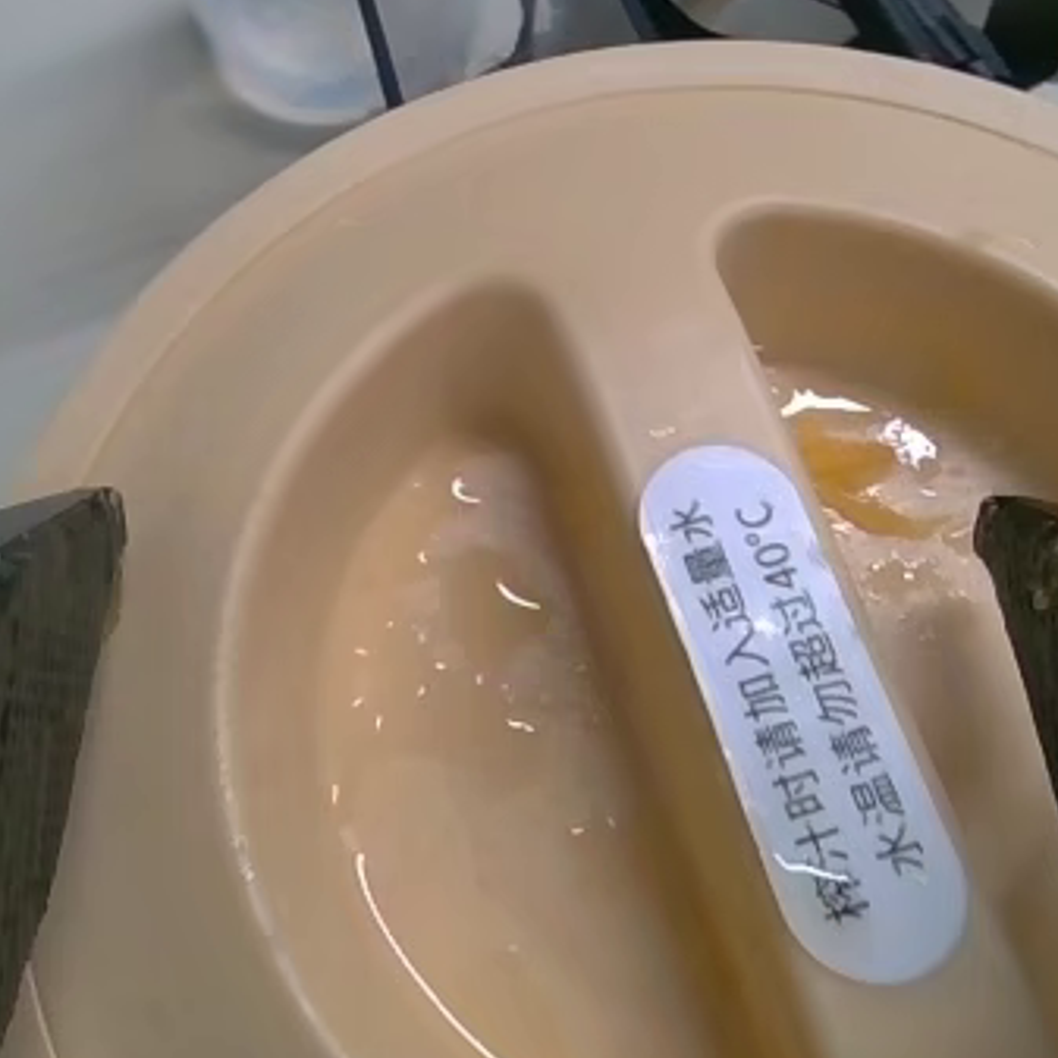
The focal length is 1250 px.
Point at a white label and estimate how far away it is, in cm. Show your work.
Pixel: (808, 707)
Edge pixels: (712, 448), (909, 981)
Size in pixels = sqrt((909 - 712)^2 + (981 - 448)^2) = 568 px
Physical size ≈ 4.1 cm
Distance from the camera = focal length * physical size / size in pixels = 1250 * 4.1 / 568 = 9.0 cm
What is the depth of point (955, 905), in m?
0.084
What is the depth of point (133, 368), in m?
0.112
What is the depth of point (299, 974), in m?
0.088
